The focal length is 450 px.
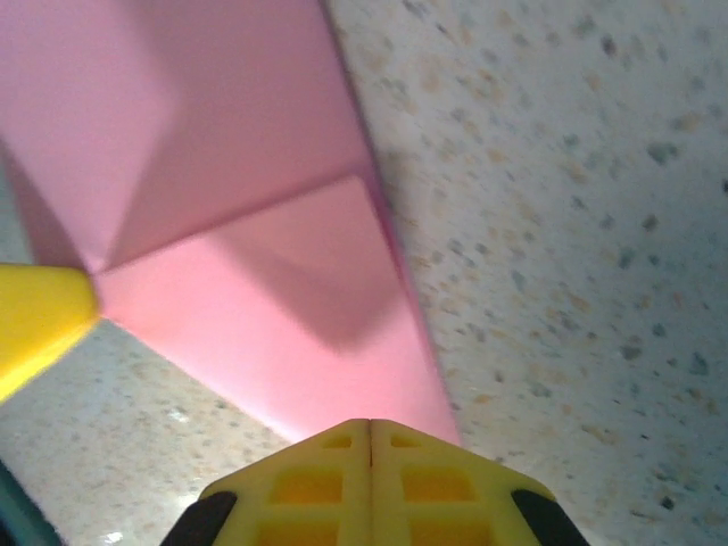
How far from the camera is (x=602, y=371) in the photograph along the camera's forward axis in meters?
0.082

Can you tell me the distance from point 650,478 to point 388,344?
5.8 cm

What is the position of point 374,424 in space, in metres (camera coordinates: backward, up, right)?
(-0.087, -0.029, 0.002)

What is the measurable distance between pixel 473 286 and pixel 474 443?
35mm

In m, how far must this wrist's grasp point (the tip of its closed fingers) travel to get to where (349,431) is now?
0.011

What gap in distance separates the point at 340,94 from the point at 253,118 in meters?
0.025

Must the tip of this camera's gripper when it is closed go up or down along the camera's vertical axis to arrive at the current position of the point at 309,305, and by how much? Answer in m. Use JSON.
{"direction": "up", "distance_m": 0.028}

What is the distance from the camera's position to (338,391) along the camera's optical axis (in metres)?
0.116

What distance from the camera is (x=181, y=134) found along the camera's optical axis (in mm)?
123

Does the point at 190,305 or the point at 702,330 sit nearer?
the point at 702,330

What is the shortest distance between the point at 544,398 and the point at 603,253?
3.1cm

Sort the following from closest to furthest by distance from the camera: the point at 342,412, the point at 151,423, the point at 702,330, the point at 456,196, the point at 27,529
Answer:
the point at 702,330 < the point at 456,196 < the point at 342,412 < the point at 151,423 < the point at 27,529

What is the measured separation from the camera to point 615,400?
0.268 ft

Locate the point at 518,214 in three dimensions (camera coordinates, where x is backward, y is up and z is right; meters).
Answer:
(-0.089, 0.013, 0.030)

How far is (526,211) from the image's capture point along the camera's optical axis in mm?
88

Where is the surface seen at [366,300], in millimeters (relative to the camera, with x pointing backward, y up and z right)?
(-109, -6, 0)

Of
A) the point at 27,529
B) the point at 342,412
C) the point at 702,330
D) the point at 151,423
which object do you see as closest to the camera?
the point at 702,330

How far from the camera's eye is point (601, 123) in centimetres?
7.9

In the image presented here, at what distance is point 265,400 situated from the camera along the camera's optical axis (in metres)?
0.125

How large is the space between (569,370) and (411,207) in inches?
1.88

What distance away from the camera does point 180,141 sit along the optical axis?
123 mm

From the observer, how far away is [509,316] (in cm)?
9.2

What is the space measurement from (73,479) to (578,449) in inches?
9.99

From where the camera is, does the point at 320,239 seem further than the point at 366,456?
Yes

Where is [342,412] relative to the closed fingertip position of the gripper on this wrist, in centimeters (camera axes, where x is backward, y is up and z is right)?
(-2.4, -0.1, -0.7)

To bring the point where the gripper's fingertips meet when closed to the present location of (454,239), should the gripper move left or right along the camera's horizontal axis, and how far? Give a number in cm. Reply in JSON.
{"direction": "right", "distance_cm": 1.8}

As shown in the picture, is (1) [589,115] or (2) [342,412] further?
(2) [342,412]
